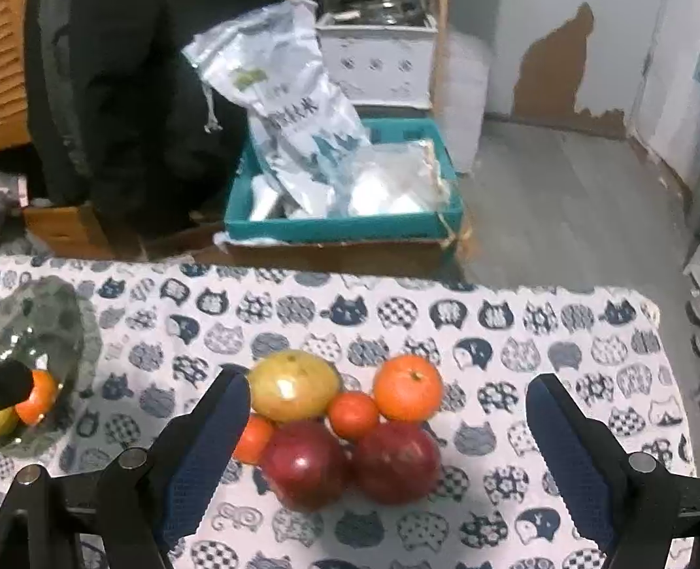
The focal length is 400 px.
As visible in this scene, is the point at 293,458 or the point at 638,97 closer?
the point at 293,458

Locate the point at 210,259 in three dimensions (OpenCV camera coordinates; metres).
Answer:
(-0.288, -0.049, 0.799)

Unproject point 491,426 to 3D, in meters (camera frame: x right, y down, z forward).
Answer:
(0.129, 0.133, 0.343)

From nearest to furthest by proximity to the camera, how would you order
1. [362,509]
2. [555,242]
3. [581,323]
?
1. [362,509]
2. [581,323]
3. [555,242]

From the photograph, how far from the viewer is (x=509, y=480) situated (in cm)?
30.5

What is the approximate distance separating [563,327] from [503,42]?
135.2 cm

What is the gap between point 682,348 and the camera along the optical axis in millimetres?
748

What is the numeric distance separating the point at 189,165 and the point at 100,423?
1.680 feet

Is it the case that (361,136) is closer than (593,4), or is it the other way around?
(361,136)

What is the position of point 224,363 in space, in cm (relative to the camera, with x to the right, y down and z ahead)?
(-12.8, 8.0, 39.1)

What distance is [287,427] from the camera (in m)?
0.293

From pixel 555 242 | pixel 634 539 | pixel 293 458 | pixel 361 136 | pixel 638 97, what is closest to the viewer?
pixel 634 539

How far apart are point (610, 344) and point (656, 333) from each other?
6.2 centimetres

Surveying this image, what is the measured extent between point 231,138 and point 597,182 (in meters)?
1.225

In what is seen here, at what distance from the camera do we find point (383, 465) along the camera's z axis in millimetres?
276

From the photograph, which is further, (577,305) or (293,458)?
(577,305)

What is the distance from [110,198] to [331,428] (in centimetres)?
57.9

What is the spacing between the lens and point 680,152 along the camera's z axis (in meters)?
1.135

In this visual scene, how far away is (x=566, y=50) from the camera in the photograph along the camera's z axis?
1.220m

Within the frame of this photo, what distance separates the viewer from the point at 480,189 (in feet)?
3.882

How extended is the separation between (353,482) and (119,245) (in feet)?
3.056

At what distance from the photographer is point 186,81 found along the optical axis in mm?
578

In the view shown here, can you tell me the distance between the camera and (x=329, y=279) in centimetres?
43.7
